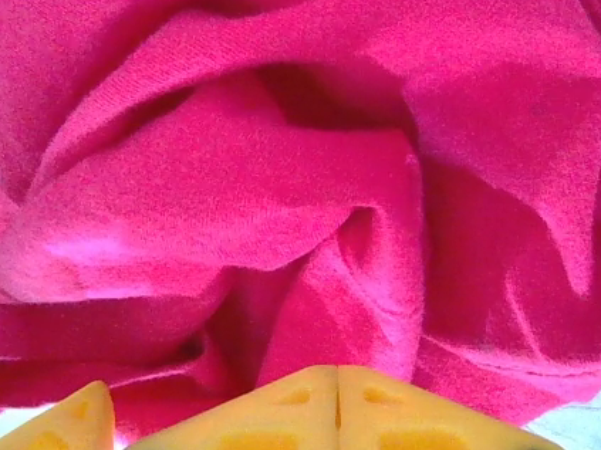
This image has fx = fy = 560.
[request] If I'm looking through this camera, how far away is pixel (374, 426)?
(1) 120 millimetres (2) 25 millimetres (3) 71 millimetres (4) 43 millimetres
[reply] 3
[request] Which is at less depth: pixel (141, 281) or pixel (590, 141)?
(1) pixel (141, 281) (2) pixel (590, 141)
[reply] 2
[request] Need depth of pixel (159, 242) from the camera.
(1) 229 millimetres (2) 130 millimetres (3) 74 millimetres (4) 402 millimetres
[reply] 2
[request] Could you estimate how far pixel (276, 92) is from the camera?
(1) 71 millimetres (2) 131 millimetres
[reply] 2
